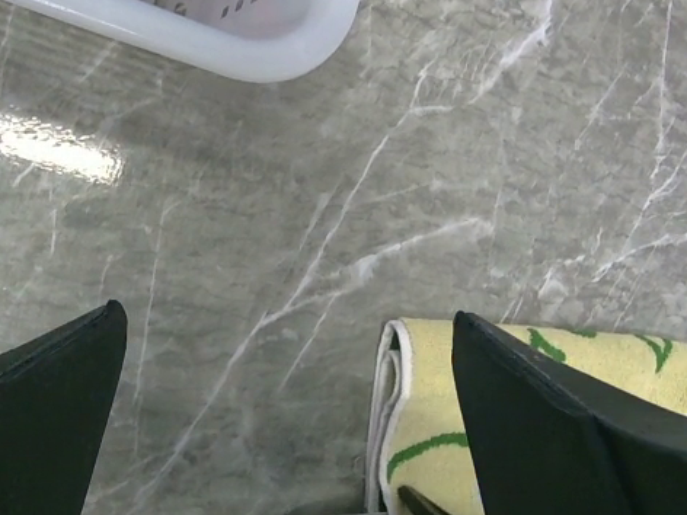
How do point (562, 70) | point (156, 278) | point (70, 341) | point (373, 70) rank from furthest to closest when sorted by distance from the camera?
point (562, 70)
point (373, 70)
point (156, 278)
point (70, 341)

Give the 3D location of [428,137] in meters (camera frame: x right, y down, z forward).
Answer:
(0.049, -0.070, 0.333)

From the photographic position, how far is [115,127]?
0.851ft

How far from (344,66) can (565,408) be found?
0.257 meters

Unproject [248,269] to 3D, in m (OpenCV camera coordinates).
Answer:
(-0.049, 0.006, 0.289)

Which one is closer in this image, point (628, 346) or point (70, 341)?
point (70, 341)

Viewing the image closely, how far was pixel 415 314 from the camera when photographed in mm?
334

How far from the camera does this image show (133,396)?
0.267 meters

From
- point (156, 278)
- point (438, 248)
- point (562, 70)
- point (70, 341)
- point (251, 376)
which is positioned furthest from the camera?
point (562, 70)

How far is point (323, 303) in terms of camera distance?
30.8 cm

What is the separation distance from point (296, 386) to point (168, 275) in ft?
0.295

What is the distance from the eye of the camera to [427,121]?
0.332m

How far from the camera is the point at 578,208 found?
1.264 feet

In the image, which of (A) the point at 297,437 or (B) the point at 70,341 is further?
(A) the point at 297,437

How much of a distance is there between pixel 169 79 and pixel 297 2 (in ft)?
0.315

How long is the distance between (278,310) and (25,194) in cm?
13.2

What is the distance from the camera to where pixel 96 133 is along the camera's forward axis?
0.839 feet

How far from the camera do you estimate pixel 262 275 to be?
0.293 meters

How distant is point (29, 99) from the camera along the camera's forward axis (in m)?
0.243

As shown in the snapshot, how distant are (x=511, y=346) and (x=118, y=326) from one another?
9.4 cm

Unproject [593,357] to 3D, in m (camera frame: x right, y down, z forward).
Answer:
(0.159, 0.064, 0.374)

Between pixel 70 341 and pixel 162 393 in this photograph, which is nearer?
pixel 70 341

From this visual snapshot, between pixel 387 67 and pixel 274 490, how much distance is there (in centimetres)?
23.9
